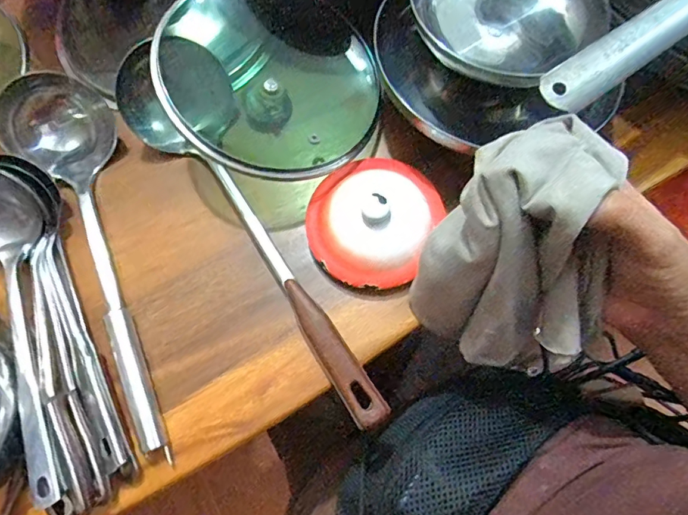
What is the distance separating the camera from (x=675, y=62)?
0.37 meters

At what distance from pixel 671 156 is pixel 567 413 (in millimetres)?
321

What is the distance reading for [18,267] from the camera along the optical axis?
1.199ft

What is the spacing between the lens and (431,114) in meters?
0.36

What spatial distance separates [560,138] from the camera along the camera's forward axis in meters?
0.24

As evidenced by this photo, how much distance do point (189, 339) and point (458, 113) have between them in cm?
26.8

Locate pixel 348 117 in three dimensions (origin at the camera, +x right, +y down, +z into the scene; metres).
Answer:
(0.004, -0.117, 0.396)

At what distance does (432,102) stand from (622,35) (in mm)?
133

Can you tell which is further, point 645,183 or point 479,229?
point 645,183

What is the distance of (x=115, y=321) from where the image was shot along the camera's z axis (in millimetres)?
350

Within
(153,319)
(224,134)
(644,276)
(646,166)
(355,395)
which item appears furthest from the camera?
(646,166)

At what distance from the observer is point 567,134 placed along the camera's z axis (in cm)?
24.0

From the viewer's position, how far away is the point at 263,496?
988mm

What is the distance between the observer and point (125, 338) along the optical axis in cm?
34.7

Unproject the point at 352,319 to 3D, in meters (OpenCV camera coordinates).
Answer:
(0.006, 0.047, 0.360)

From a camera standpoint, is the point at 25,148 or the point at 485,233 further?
the point at 25,148

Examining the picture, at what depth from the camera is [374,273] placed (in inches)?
13.71

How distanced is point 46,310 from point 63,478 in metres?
0.12

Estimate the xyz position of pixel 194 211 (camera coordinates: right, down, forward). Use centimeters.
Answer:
(-12.2, -3.8, 39.1)

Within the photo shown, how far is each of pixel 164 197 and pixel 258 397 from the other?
18.2cm

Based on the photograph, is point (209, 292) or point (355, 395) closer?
point (355, 395)

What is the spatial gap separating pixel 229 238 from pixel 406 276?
0.14 m

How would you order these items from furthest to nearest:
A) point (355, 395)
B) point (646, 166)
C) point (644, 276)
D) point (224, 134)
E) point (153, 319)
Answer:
1. point (646, 166)
2. point (224, 134)
3. point (153, 319)
4. point (355, 395)
5. point (644, 276)
